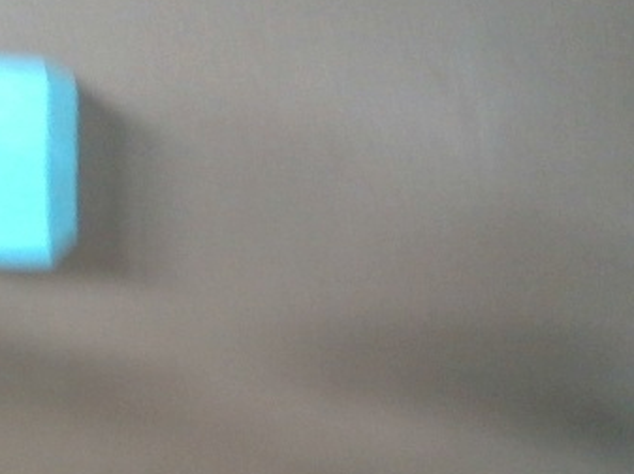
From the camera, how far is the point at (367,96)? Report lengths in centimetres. 28.7 centimetres from the camera.
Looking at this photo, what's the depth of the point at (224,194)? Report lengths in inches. Somewhere near 11.1 inches.
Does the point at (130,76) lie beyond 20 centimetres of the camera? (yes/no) yes
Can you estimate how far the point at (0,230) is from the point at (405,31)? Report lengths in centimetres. The distance is about 16.6 centimetres.
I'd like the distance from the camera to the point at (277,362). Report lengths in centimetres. Maybe 29.5 centimetres.
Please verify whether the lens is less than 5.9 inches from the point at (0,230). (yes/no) no
